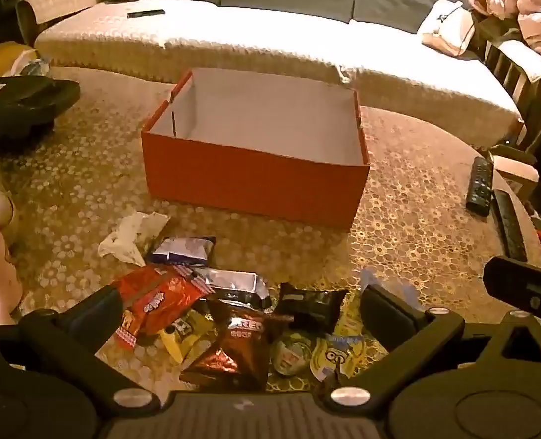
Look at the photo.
### Is pixel 358,52 less than 60 cm from the camera? Return a boolean.
false

### camera-to-pixel 293,49 minus camera-to-pixel 31,243? In cm, please.
73.8 cm

### Pixel 464,96 is how far from the camera? In cm, please.
106.4 cm

### Estimate depth: pixel 425,91. In cm, please.
109.0 cm

### How far into the scene is pixel 333,74, counting from the camera? In cm, please.
113.0 cm

### the depth at pixel 469,293? In cm, please.
43.1 cm

